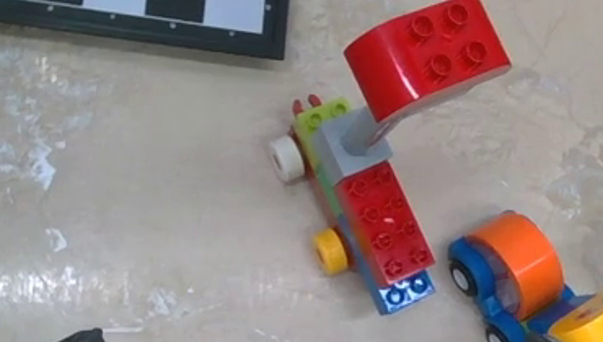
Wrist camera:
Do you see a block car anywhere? Yes
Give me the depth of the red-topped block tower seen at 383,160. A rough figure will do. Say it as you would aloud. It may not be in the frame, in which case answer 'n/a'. Thirty-nine centimetres
